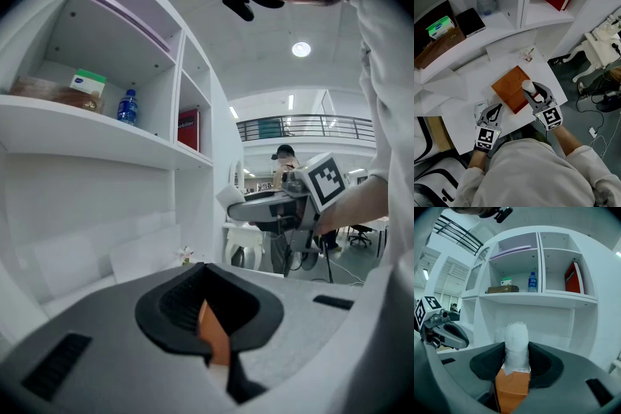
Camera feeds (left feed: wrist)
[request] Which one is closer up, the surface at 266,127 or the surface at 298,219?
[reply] surface at 298,219
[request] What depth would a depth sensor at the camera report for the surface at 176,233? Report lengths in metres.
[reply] 0.67
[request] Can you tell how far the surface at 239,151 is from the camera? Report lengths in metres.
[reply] 2.03
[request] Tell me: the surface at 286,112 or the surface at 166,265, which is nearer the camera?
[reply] surface at 166,265
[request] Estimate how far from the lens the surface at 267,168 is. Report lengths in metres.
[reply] 4.04
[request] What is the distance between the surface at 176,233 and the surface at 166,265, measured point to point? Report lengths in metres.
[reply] 0.19
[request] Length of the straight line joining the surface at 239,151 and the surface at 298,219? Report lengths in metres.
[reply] 2.17
